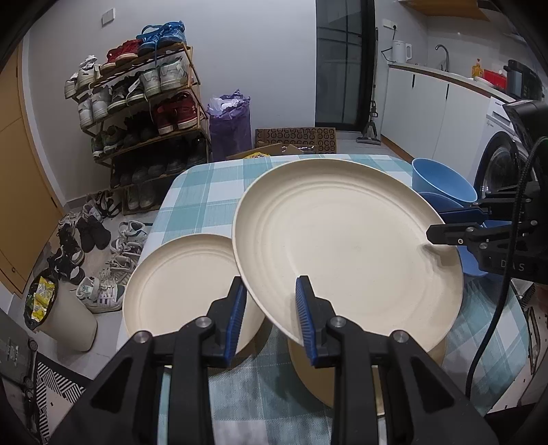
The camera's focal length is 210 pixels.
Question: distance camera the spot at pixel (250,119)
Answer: Looks like 1095 millimetres.

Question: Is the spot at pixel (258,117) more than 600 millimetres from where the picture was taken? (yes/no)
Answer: Yes

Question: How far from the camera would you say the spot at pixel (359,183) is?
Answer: 208 millimetres or so.

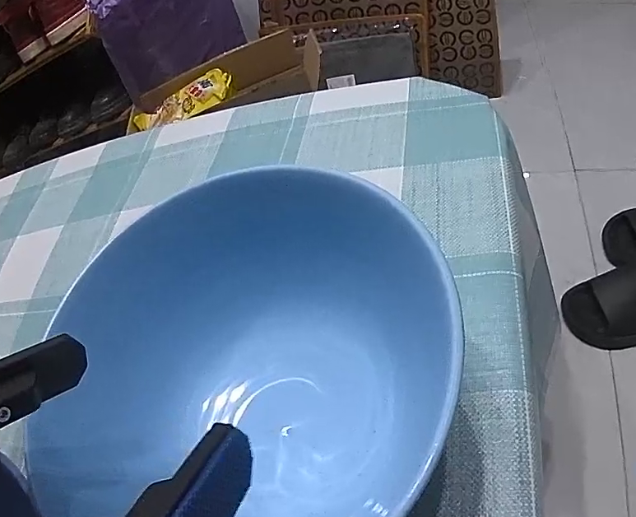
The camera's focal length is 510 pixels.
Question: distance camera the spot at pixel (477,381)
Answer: Looks like 208 millimetres.

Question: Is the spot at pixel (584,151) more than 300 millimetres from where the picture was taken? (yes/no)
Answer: Yes

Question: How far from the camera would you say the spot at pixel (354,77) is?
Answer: 981 millimetres or so.

